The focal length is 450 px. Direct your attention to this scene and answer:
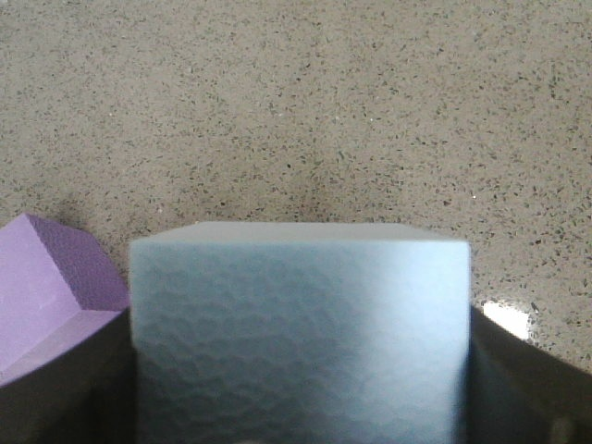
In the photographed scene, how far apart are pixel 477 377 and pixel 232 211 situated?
206 mm

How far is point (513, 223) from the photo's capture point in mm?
249

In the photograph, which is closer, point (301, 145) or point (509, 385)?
point (509, 385)

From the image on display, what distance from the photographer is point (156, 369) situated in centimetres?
8.1

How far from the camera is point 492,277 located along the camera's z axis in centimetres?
24.3

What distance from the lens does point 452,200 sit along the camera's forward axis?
0.841ft

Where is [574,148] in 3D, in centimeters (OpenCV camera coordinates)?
(15.5, -3.0, 25.5)

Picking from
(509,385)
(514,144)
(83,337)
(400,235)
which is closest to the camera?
(509,385)

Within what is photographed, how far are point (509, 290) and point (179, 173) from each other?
20.0 cm

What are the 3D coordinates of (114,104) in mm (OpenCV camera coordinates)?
(-122, -64, 304)

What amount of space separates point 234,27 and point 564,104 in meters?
0.211

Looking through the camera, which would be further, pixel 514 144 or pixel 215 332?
pixel 514 144

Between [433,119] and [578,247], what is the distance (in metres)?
0.103

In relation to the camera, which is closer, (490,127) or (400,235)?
(400,235)

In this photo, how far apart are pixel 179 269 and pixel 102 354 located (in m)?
0.019

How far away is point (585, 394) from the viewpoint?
66 mm

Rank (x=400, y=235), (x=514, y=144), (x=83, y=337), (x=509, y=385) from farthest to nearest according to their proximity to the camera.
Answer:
(x=514, y=144), (x=83, y=337), (x=400, y=235), (x=509, y=385)

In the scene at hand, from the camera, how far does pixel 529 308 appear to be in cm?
23.6

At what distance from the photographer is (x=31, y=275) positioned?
213mm

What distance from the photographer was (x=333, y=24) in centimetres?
29.8

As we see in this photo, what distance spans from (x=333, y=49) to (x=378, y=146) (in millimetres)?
73

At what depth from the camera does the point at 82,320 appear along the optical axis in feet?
0.705

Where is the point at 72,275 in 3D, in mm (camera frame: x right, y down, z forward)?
(-108, 36, 221)
